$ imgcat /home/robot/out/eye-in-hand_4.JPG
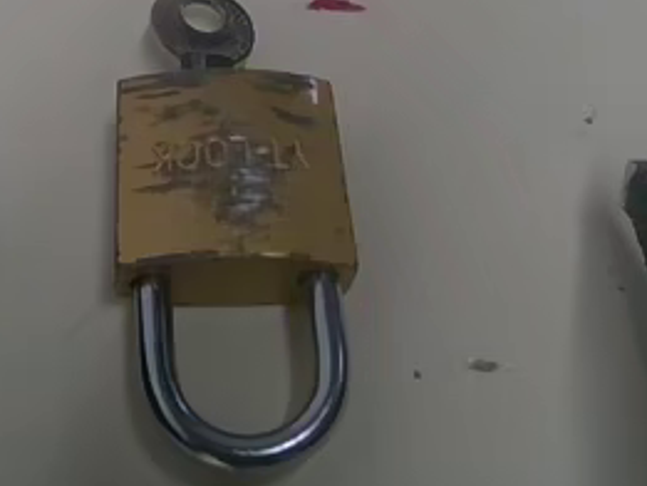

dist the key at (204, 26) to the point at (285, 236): 1.4 inches.
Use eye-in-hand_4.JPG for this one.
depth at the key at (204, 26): 4.6 inches.
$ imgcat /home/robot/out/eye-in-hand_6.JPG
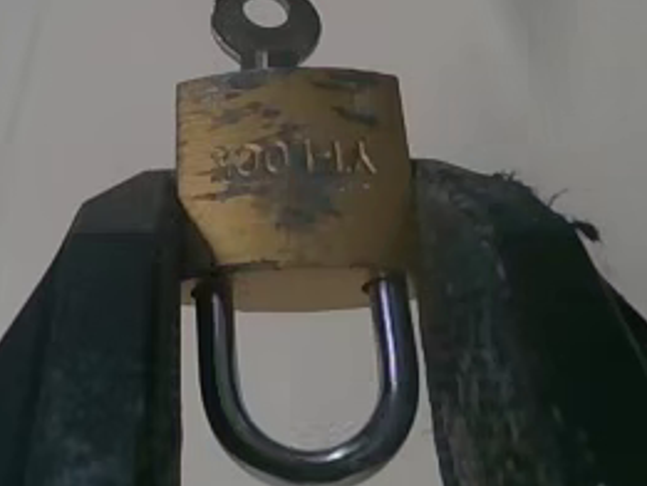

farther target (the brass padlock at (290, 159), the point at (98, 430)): The brass padlock at (290, 159).
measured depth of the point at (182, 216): 3.6 inches.
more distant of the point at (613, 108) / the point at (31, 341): The point at (613, 108).
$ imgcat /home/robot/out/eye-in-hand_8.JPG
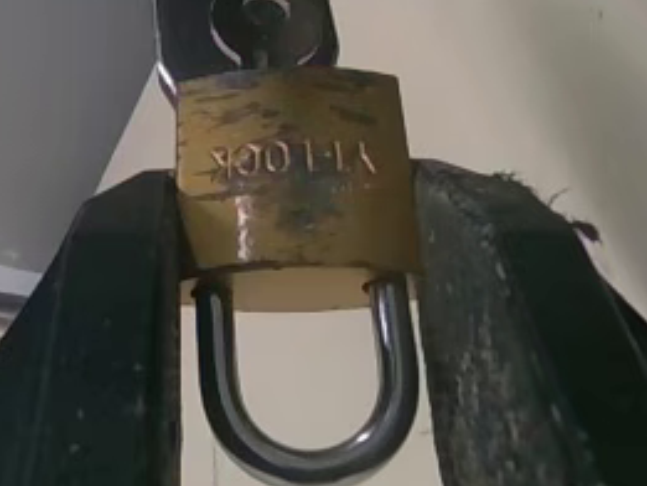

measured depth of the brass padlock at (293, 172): 3.6 inches.
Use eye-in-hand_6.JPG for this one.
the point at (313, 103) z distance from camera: 3.8 inches.
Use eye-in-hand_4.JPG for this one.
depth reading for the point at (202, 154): 4.0 inches.
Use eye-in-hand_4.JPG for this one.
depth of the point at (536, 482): 3.9 inches.
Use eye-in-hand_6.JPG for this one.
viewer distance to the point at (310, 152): 3.7 inches.
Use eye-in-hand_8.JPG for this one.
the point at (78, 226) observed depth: 3.3 inches.
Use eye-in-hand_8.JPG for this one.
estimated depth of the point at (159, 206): 3.4 inches.
